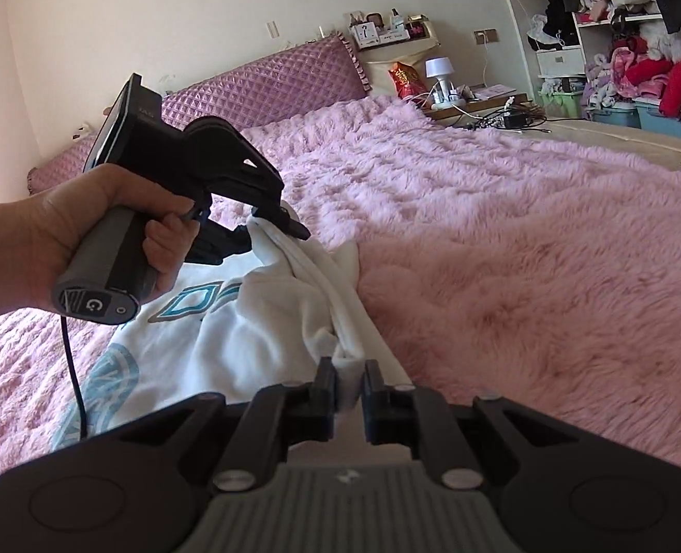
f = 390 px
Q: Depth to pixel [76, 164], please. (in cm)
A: 179.7 centimetres, roughly.
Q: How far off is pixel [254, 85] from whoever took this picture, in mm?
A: I'd say 1777 millimetres.
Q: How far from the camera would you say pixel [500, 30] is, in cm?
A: It's 197.7 centimetres away.
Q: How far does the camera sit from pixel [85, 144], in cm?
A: The depth is 181.1 centimetres.
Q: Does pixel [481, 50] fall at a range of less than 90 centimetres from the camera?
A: No
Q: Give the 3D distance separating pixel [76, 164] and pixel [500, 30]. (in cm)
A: Just about 273.0 centimetres.
